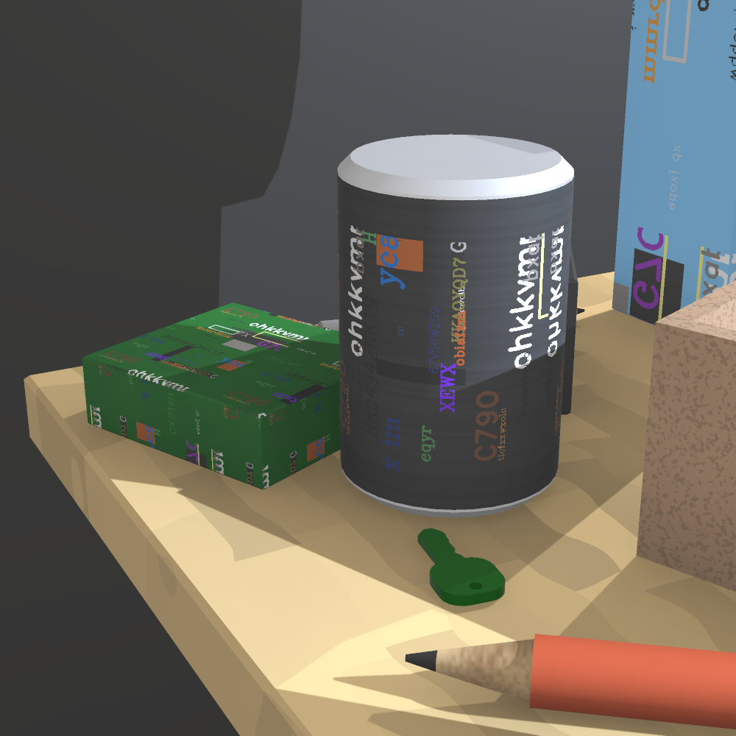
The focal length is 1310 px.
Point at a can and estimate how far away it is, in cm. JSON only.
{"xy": [453, 320], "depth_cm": 38.9}
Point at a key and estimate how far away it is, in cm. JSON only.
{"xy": [460, 572], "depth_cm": 37.9}
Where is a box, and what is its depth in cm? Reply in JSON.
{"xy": [224, 392], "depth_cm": 44.4}
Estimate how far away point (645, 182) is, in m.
0.573
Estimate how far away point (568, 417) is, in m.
0.492
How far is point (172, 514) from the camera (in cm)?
42.1
